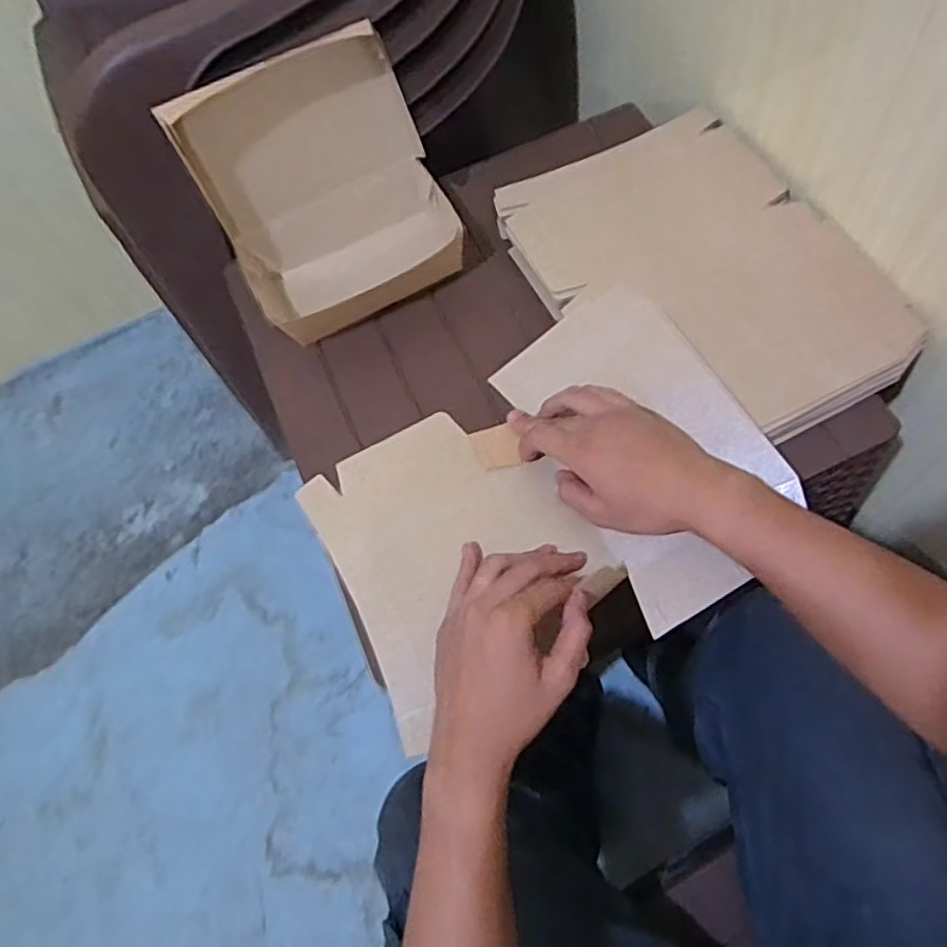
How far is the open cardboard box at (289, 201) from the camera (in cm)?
58.5
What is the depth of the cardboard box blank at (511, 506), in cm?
51.3
